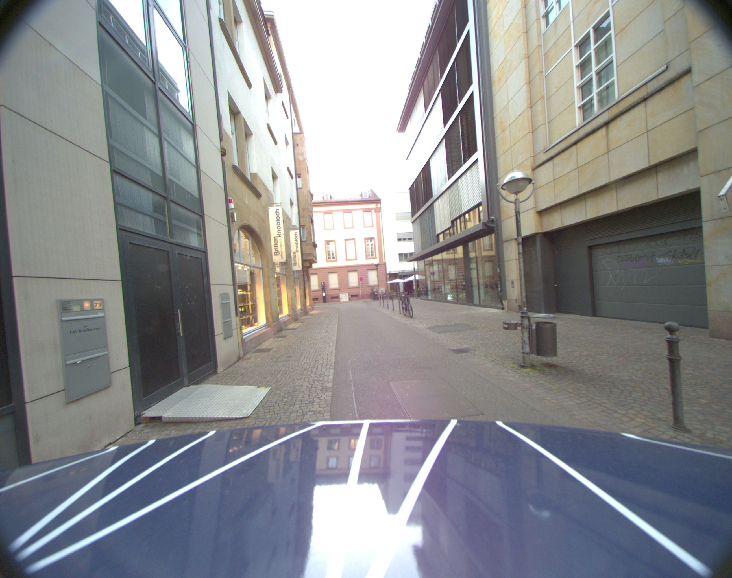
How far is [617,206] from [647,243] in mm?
1206

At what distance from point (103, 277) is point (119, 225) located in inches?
29.3

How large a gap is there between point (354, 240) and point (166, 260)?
106 ft

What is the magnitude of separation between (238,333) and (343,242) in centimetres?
2979

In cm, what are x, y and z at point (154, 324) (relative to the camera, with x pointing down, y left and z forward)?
(45, 297, 358)

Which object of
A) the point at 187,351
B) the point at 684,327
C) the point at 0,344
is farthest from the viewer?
the point at 684,327

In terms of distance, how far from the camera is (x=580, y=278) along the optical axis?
8602 mm

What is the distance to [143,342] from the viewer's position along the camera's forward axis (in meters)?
3.33

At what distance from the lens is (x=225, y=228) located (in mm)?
5973

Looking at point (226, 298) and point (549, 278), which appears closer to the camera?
point (226, 298)

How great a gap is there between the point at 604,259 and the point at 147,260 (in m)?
11.2

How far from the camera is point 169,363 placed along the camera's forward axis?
12.5ft

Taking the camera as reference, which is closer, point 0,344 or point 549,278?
point 0,344

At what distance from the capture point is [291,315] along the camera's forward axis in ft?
43.7

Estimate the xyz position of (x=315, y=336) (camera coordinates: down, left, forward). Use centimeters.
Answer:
(165, 191, 948)

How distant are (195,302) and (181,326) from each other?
62cm

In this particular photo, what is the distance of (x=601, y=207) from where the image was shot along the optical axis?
7294mm

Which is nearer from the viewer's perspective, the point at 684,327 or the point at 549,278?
the point at 684,327

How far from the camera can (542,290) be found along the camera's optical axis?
31.6ft

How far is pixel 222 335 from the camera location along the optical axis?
17.7 ft

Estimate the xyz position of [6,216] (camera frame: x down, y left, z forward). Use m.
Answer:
(-0.60, 2.89, 2.06)

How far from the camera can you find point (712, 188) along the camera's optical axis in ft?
16.2

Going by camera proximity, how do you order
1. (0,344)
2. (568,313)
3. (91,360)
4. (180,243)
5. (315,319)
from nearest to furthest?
(0,344)
(91,360)
(180,243)
(568,313)
(315,319)
